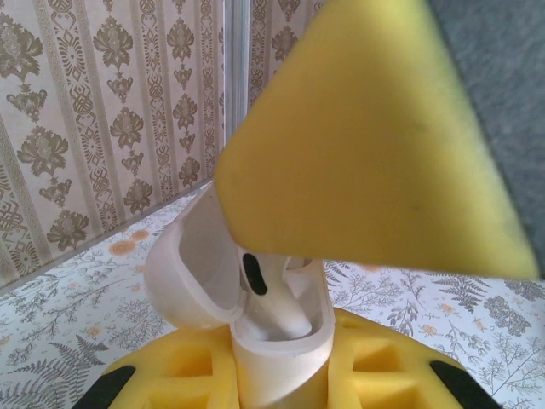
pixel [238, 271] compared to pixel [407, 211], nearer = pixel [407, 211]
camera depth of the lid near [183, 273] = 5.5 centimeters
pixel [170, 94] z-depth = 63.8 centimeters
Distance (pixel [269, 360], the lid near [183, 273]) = 2.1 centimeters
